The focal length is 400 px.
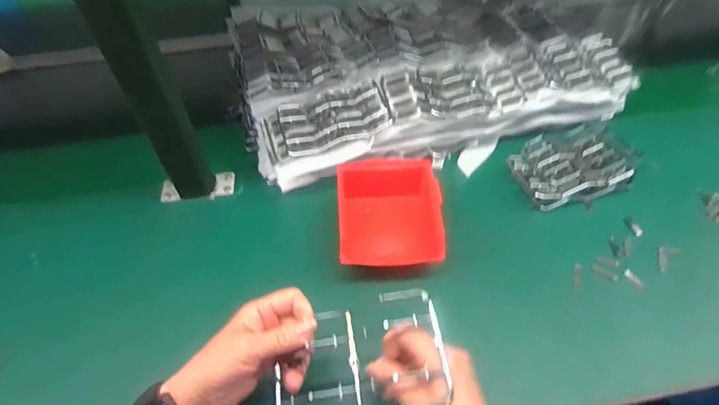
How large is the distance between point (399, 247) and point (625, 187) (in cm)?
35.5

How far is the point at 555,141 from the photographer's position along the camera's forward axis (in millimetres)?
618

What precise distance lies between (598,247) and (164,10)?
1.561m

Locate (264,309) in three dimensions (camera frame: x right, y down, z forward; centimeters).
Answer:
(-8.7, 9.8, 36.9)

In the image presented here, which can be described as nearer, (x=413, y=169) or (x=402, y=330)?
(x=402, y=330)

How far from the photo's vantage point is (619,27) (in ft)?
6.080

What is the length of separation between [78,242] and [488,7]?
2.800 ft

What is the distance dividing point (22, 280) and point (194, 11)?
125.1cm

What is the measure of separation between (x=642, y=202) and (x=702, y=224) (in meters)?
0.074

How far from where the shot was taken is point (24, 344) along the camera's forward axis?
54.0 centimetres

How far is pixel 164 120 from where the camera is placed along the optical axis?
53.2 cm

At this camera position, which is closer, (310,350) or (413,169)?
(310,350)

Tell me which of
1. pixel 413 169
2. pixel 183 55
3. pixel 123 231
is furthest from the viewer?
pixel 183 55

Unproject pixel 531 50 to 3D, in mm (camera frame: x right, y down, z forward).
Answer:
(275, -243, 644)

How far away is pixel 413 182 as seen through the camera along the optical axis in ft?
1.759

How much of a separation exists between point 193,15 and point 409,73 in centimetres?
125.1

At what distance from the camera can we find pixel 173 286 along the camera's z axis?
60.9 cm

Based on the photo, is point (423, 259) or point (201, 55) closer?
point (423, 259)

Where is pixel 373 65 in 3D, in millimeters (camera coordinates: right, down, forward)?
(21, -210, 618)

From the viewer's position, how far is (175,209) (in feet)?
1.993

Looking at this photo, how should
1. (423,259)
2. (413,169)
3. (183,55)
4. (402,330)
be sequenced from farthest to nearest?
(183,55) → (413,169) → (423,259) → (402,330)

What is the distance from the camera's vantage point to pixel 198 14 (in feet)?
4.962

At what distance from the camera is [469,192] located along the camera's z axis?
0.607 metres
